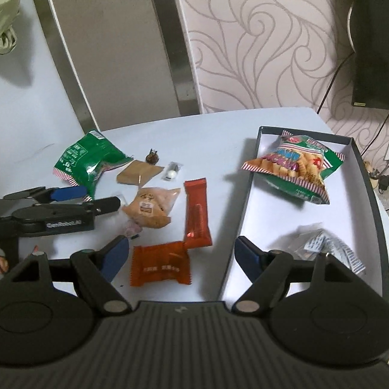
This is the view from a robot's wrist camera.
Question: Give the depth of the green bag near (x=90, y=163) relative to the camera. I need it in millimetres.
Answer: 341

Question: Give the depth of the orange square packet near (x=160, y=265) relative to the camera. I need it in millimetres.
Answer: 236

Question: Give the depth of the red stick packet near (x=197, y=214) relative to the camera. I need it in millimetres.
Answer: 283

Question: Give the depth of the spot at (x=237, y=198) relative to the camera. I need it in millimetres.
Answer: 310

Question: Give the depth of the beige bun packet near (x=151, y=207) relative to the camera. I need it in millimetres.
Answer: 273

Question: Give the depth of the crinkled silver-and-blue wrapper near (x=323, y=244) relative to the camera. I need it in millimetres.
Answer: 190

